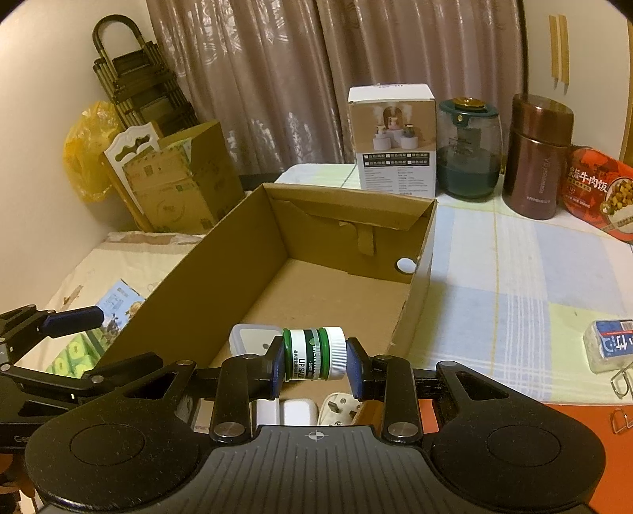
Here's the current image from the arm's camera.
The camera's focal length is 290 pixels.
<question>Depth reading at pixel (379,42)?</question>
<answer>Pixel (379,42) sits about 98.2 cm away.</answer>
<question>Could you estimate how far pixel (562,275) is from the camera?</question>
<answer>Close to 30.9 cm.</answer>
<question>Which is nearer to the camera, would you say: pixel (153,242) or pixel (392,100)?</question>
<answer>Pixel (392,100) is closest.</answer>
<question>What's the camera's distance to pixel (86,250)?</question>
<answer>Somewhere near 122.5 cm.</answer>
